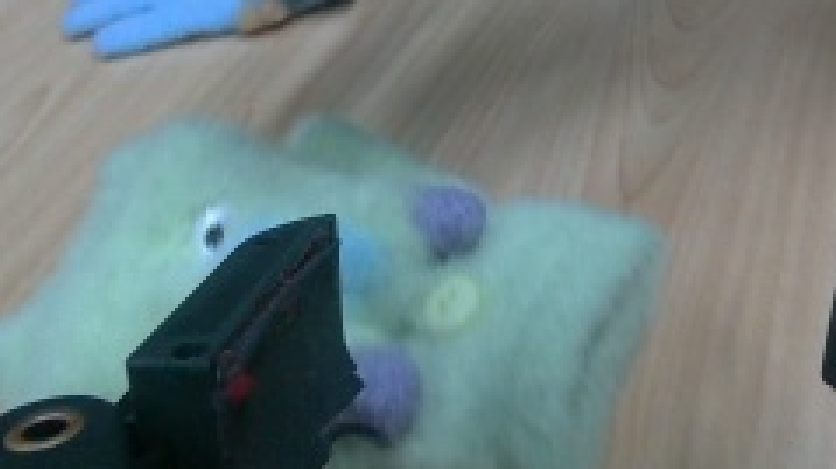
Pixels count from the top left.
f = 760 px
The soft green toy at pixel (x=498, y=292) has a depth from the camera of 5.3 inches.
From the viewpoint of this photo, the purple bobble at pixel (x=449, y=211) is 5.5 inches away.
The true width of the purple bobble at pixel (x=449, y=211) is 0.5 inches.
